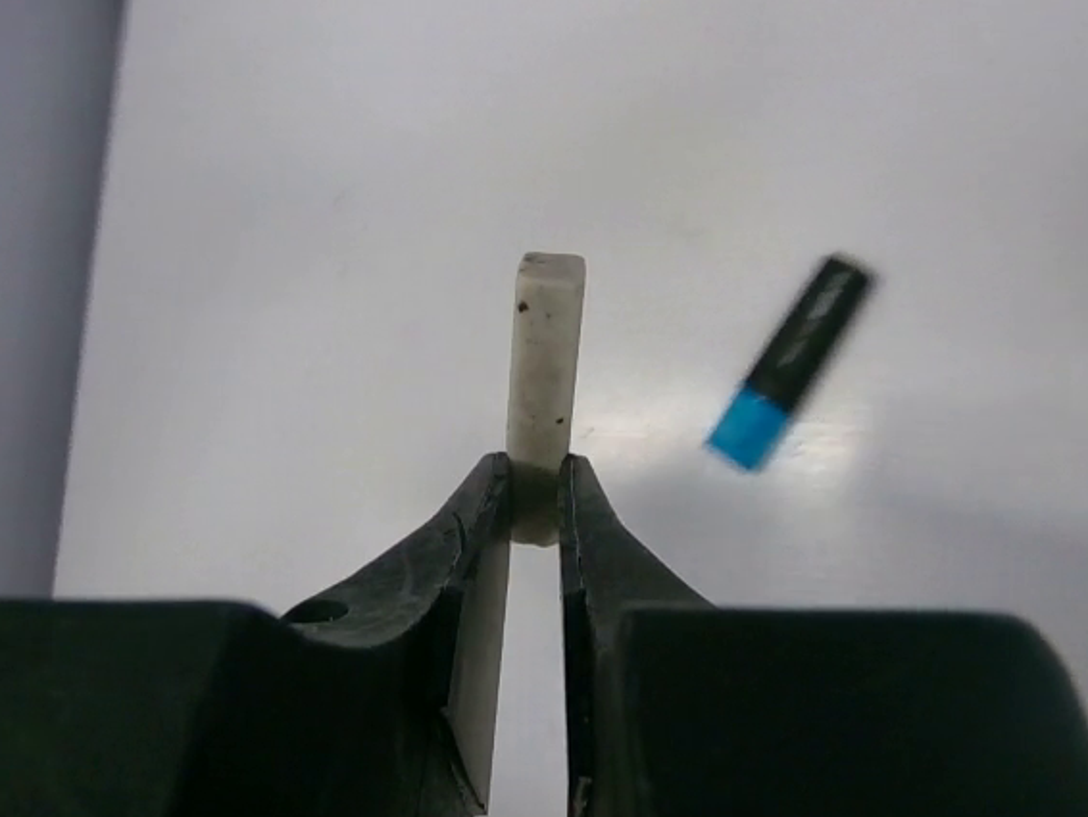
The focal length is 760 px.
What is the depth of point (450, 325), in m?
0.451
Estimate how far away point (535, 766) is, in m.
0.389
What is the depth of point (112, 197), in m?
0.649
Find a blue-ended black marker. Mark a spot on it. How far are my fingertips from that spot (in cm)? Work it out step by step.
Where the fingertips would meet: at (534, 476), depth ~ 14.9 cm
Blue-ended black marker: at (771, 393), depth ~ 33.8 cm
Forward = object depth - fingertip depth = 33.8 - 14.9 = 18.9 cm
Right of the fingertips ~ 9.9 cm
Down from the fingertips ~ -1.3 cm
Distance = sqrt(forward**2 + right**2 + down**2) = sqrt(18.9**2 + 9.9**2 + (-1.3)**2) = 21.4 cm
